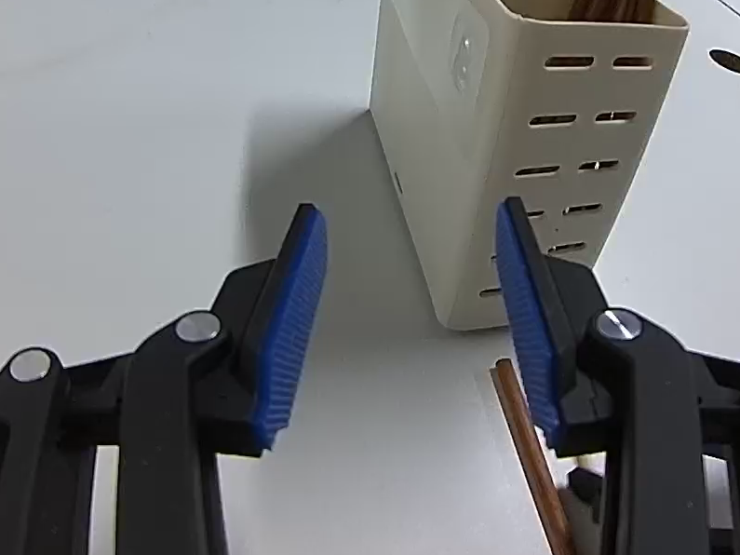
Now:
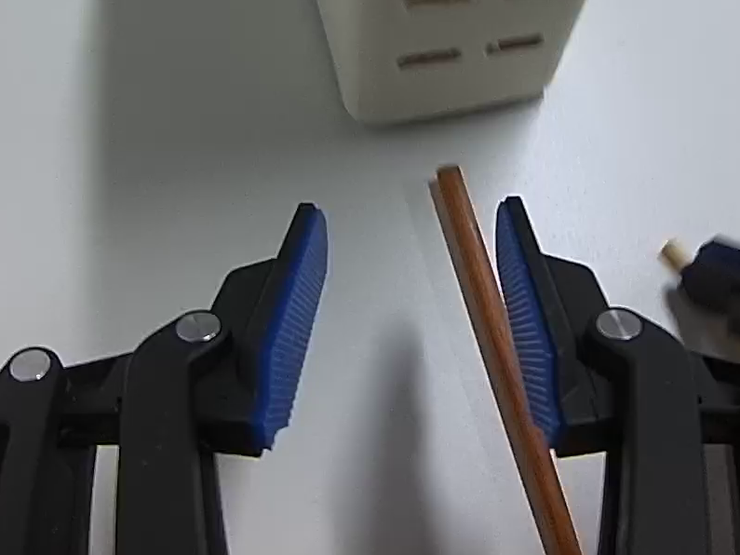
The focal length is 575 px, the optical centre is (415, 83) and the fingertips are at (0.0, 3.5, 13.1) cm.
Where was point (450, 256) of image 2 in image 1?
[505, 418]
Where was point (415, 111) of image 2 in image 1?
[488, 323]
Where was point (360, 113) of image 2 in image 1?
[449, 323]
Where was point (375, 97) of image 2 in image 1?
[461, 313]
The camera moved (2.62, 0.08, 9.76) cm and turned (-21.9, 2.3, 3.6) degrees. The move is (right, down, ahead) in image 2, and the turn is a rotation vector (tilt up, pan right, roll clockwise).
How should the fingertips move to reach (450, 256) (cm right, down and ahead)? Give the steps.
In image 1: (505, 418)
Lens distortion: too large to triangulate
Depth ≈ 16.6 cm
Right of the camera ≈ 1.0 cm
Down from the camera ≈ 5.2 cm
Offset = (right, down, depth) - fingertips = (1.0, 5.2, 16.6) - (0.0, 3.5, 13.1) = (1.0, 1.7, 3.5) cm
Between the fingers? no
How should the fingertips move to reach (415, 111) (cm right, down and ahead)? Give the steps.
In image 1: (488, 323)
Lens distortion: too large to triangulate
Depth ≈ 18.4 cm
Right of the camera = (x - centre x) * depth / focal length = (415 - 415) * 18.4 / 575 = 0.0 cm
Down from the camera = (y - centre y) * depth / focal length = (111 - 83) * 18.4 / 575 = 0.9 cm
Offset = (right, down, depth) - fingertips = (0.0, 0.9, 18.4) - (0.0, 3.5, 13.1) = (0.0, -2.6, 5.3) cm
Between the fingers? no
